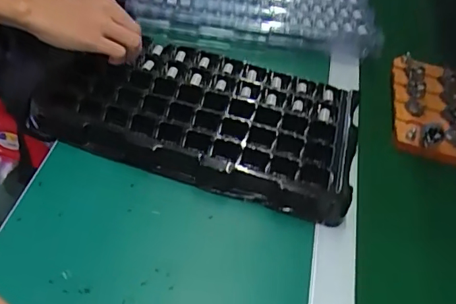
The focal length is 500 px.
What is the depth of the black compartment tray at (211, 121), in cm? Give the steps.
Edge pixels: (32, 98), (351, 186)
True span ≈ 40.2 cm
Span in pixels = √((351 - 32)² + (186 - 98)²) = 331 px
Distance = focal length × true span / span in pixels = 500 × 40.2 / 331 = 60.7 cm
